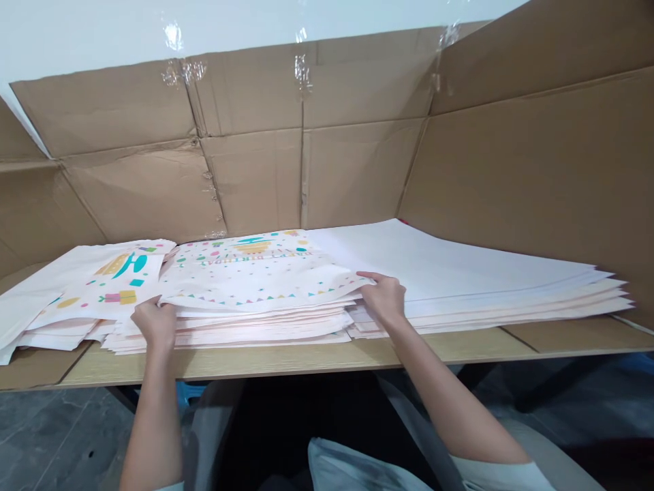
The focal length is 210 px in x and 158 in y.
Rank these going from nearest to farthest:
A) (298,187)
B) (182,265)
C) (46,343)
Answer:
(46,343), (182,265), (298,187)

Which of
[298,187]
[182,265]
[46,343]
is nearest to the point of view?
[46,343]

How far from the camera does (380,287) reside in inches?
15.37

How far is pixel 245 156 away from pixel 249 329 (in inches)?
24.07

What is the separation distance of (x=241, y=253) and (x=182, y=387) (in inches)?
29.71

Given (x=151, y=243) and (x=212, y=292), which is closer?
(x=212, y=292)

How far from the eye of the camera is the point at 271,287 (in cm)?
42.2

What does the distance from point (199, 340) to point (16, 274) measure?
54.8 cm

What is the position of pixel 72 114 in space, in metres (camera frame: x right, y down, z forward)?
(-0.637, -0.466, 0.352)

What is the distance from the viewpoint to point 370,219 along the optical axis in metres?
0.880

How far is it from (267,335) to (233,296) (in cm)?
10.7

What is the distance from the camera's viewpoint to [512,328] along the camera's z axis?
471 mm

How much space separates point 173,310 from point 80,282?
27.3 centimetres

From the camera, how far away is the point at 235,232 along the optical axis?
737 mm

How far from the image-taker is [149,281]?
0.387 metres

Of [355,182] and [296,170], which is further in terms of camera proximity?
[355,182]

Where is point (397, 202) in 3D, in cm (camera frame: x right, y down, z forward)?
(22.1, -19.6, 88.1)

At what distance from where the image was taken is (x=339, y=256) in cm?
59.3

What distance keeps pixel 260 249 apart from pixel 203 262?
188 mm

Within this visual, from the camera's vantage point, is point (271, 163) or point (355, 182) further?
point (355, 182)

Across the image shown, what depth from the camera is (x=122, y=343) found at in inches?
10.36

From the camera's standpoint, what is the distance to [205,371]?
27.2 cm

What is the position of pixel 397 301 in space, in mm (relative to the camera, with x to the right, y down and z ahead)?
(93, 109, 379)
